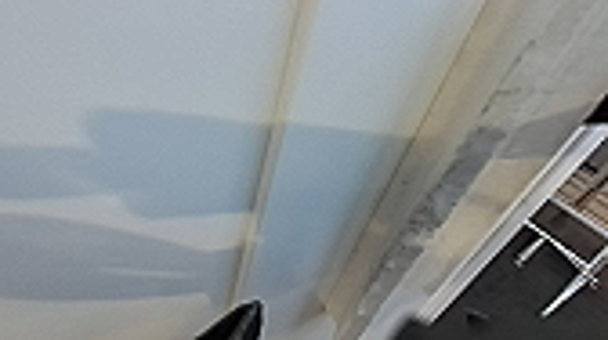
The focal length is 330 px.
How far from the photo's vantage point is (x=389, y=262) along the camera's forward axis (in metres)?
0.158

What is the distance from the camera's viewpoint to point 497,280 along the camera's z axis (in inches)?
58.26

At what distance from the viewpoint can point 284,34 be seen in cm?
8.2

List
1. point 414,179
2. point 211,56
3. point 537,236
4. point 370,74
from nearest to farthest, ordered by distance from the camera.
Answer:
point 211,56
point 370,74
point 414,179
point 537,236

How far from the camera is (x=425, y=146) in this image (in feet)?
0.455

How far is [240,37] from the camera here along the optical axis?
0.252 feet

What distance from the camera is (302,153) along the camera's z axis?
114 millimetres

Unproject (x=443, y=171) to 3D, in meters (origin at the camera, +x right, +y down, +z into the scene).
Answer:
(0.057, -0.003, 0.128)

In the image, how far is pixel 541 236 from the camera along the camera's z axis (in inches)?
68.85

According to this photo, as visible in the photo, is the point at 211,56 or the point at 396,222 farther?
the point at 396,222

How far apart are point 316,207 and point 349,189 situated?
0.017m

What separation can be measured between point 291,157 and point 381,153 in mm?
46

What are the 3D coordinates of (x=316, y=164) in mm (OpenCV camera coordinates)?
(6, -5, 122)

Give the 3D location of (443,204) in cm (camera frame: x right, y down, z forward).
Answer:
(6.0, 1.0, 13.5)

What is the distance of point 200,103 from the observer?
83 mm

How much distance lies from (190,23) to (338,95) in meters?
0.050

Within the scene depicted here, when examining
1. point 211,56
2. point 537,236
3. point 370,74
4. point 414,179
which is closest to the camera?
point 211,56

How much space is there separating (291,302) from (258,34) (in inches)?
6.23

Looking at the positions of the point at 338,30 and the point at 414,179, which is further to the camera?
the point at 414,179

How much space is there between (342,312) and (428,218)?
0.096m

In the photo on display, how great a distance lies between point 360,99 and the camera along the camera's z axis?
0.111 meters

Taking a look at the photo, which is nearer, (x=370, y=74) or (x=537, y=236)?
(x=370, y=74)

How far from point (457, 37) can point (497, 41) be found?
0.042 feet
